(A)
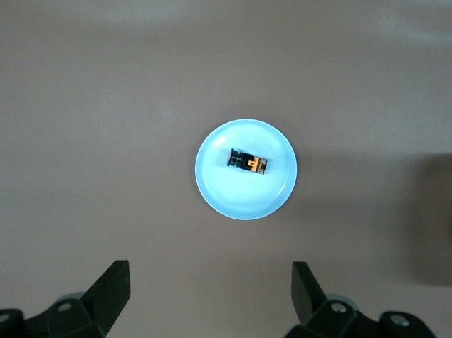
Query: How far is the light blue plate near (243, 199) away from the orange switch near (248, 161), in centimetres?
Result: My estimate is 8.3 cm.
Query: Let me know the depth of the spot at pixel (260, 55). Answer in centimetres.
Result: Roughly 50.2 cm from the viewpoint.
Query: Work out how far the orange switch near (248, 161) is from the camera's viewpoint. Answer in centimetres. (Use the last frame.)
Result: I'd say 48.3 cm.
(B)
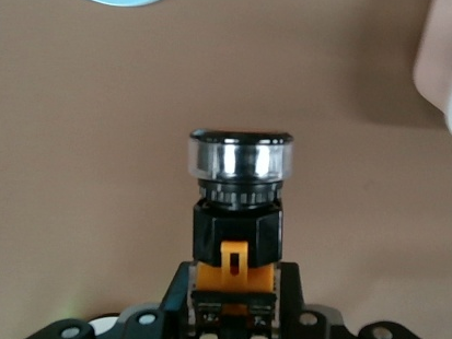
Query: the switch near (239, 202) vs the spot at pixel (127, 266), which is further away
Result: The spot at pixel (127, 266) is farther.
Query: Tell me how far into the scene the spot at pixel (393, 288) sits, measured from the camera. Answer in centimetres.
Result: The spot at pixel (393, 288) sits about 77.9 cm away.
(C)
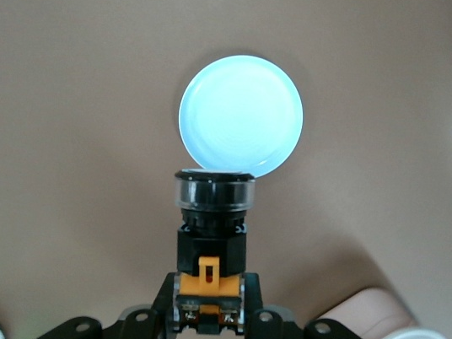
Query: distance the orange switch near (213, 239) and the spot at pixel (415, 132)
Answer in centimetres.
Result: Roughly 52.1 cm in a straight line.
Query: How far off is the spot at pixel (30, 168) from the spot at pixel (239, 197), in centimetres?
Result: Around 50.1 cm, point to point.
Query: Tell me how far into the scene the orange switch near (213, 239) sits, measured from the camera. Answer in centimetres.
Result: That's 12.6 cm.
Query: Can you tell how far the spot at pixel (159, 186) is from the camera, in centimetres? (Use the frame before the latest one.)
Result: About 63.1 cm from the camera.
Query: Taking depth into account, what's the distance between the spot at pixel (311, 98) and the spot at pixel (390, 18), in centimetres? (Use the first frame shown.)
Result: That's roughly 19.4 cm.
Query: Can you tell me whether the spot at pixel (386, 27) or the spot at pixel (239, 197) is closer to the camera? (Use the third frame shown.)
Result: Pretty sure it's the spot at pixel (239, 197).
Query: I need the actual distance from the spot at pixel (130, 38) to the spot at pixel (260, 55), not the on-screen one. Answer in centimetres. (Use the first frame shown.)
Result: About 24.1 cm.
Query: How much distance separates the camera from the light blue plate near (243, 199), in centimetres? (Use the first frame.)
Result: It's about 52.6 cm away.
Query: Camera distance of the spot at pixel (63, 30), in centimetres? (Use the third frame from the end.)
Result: The depth is 51.4 cm.
